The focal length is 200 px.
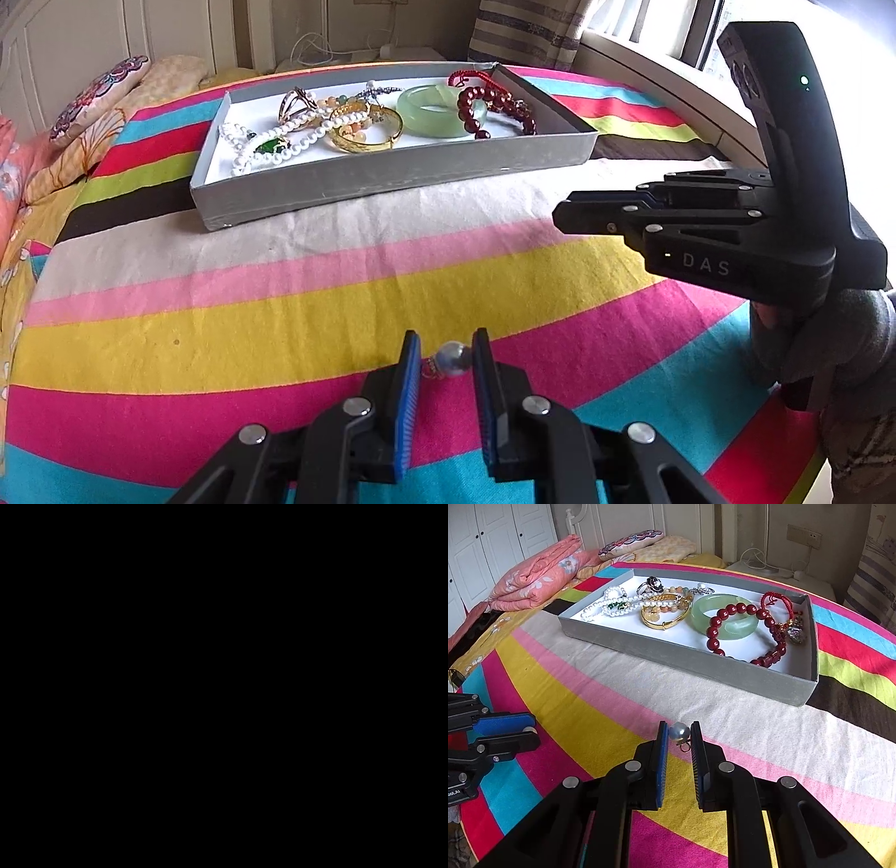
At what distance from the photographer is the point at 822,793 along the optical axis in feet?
0.309

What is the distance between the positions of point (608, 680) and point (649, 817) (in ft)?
0.414

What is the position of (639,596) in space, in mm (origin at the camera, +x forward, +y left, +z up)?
(260, 47, 125)

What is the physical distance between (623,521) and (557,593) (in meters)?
0.709

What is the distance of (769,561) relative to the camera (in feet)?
2.613

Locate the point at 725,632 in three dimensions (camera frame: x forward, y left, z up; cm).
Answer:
(19.0, -5.3, 5.4)

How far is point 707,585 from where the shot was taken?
0.271 metres

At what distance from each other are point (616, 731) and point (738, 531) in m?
1.105

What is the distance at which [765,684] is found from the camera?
0.140m

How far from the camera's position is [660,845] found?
0.093m

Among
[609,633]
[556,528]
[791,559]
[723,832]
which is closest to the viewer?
[723,832]

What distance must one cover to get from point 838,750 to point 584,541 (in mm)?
2045

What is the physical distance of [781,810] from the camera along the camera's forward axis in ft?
0.182

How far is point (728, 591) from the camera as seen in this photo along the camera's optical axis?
0.850ft

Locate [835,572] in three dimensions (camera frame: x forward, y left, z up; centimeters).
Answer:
(61.1, -79.8, 55.0)

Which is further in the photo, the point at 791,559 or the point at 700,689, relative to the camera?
the point at 791,559

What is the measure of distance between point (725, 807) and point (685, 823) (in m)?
0.051

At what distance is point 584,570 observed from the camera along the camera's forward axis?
36.45 inches

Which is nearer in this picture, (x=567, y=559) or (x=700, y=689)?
(x=700, y=689)

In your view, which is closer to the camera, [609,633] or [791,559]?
[609,633]

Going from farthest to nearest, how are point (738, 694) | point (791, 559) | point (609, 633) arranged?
point (791, 559)
point (609, 633)
point (738, 694)

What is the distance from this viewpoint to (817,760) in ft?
0.364

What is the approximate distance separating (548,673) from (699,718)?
178mm
